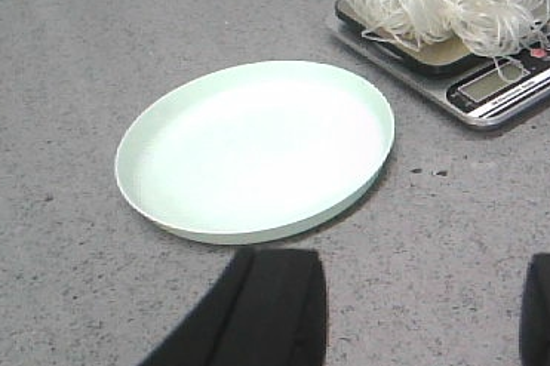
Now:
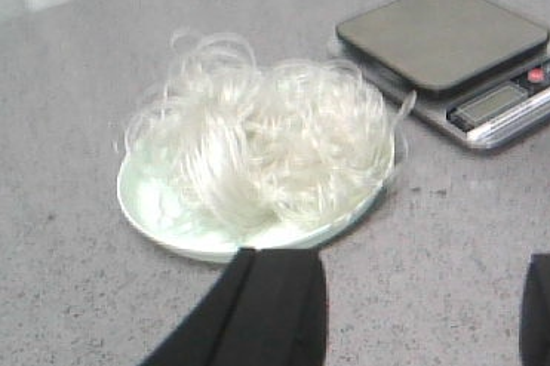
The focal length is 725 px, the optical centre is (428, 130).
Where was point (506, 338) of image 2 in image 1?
[507, 319]
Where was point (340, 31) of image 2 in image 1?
[339, 8]
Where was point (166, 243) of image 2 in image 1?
[165, 225]
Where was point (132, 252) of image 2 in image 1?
[131, 233]
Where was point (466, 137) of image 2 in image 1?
[466, 117]
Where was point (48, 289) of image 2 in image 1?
[46, 271]
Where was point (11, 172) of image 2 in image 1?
[8, 152]
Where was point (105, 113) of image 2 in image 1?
[103, 92]
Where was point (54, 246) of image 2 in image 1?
[52, 227]
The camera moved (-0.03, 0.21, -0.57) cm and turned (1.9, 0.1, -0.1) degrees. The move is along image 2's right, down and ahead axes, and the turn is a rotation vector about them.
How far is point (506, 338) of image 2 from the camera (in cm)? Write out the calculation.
In image 1: (507, 319)
Lens distortion: small
With the camera's turn undone = (507, 319) rotated by (-1.9, -0.1, 0.1) degrees = (506, 345)
Shift in y = 345 − 338 = 7 px, too small to triangulate
Depth by eye ≈ 39.1 cm
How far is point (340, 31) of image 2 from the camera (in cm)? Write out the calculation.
In image 1: (339, 8)
Lens distortion: small
With the camera's turn undone = (339, 8) rotated by (-1.9, -0.1, 0.1) degrees = (338, 32)
Shift in x = 338 − 340 = -2 px, too small to triangulate
Depth by eye ≈ 60.1 cm
